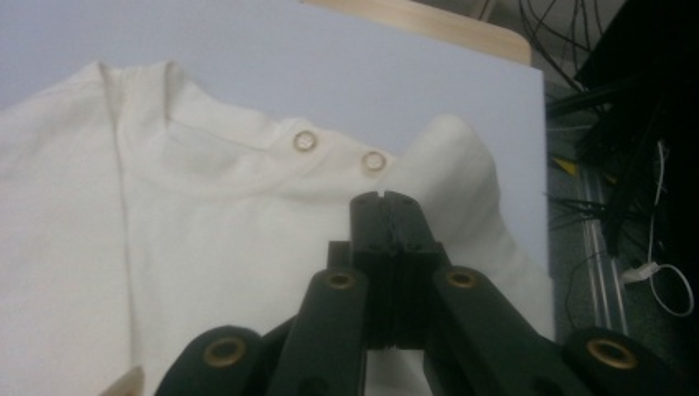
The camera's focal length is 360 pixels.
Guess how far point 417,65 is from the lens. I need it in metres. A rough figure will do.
Roughly 0.26 m.
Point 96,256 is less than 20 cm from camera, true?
yes
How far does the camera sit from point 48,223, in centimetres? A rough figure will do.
It's about 15 cm away.
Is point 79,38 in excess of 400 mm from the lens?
no
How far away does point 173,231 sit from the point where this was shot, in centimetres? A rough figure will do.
The camera is 16 cm from point 173,231.
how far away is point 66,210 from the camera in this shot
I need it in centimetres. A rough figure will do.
16 cm or so.
